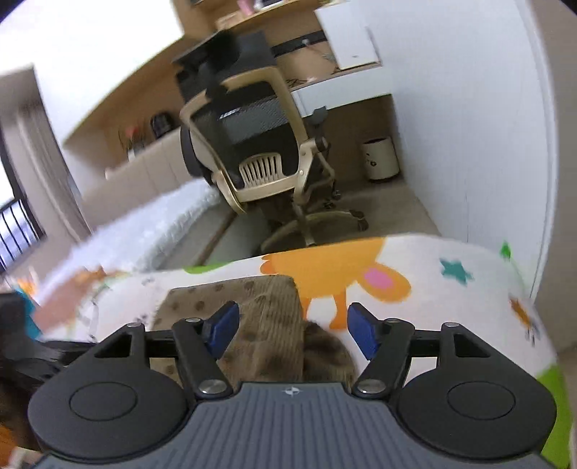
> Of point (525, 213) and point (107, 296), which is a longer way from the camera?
point (107, 296)
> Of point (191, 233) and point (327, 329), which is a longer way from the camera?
point (191, 233)
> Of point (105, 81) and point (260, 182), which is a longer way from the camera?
point (105, 81)
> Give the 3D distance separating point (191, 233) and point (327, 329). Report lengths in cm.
85.4 centimeters
